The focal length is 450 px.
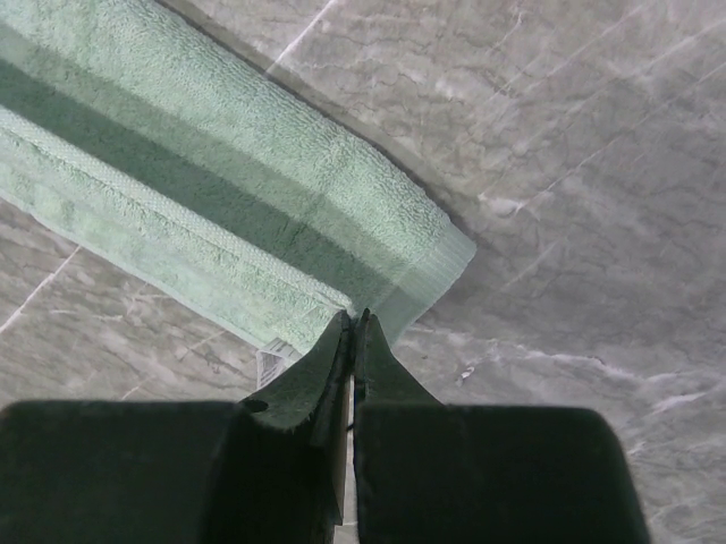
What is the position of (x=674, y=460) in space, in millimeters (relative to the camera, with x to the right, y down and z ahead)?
(147, 93, 214)

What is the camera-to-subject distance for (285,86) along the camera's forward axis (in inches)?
6.48

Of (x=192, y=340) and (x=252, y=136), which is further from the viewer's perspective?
(x=192, y=340)

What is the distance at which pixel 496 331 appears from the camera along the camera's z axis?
19.8 cm

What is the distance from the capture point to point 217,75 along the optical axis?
164 mm

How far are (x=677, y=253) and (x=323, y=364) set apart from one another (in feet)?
0.478

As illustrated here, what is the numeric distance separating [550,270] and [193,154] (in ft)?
0.497

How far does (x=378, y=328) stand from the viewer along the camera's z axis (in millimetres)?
129

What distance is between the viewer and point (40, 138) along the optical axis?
17.8 cm

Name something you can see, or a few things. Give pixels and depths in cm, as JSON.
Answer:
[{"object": "towel", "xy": [204, 193], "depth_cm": 18.2}]

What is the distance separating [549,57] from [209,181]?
13.4 cm

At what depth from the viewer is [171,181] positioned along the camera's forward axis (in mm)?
181

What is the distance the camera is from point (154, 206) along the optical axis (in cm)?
18.1

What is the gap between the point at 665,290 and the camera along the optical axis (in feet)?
0.572

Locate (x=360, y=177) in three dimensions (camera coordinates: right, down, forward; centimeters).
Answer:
(-0.5, -3.5, 17.1)

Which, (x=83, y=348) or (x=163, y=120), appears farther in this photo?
(x=83, y=348)

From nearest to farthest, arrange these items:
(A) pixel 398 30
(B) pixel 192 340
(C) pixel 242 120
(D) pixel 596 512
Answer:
1. (D) pixel 596 512
2. (A) pixel 398 30
3. (C) pixel 242 120
4. (B) pixel 192 340

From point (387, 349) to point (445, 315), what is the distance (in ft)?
0.307
